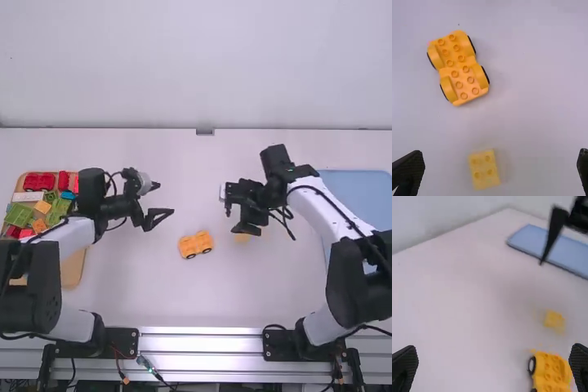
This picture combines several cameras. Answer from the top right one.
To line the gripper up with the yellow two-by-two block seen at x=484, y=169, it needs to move 1.9 cm to the left.
